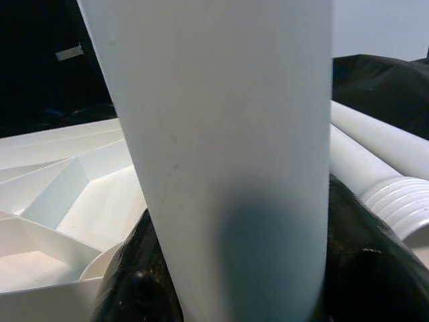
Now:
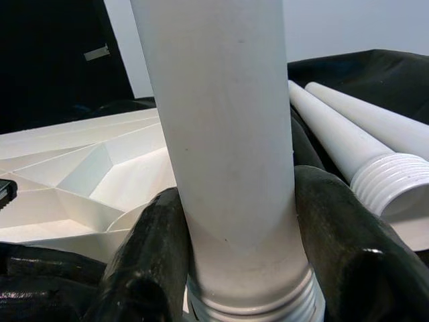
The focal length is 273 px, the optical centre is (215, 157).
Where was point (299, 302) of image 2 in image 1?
out of view
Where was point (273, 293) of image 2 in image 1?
out of view
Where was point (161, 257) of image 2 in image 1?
on the gripper
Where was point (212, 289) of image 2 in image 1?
out of view
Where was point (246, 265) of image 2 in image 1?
out of view
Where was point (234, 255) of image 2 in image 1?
out of view
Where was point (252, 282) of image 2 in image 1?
out of view
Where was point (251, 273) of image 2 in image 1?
out of view
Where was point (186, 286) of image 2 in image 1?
out of view
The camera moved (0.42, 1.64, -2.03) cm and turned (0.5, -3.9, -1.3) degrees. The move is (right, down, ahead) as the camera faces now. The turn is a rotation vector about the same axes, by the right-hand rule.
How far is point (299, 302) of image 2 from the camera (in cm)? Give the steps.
In image 1: out of view, so can't triangulate
Estimated depth ≈ 8.4 cm
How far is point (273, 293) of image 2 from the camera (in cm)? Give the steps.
In image 1: out of view, so can't triangulate
Estimated depth ≈ 8.1 cm
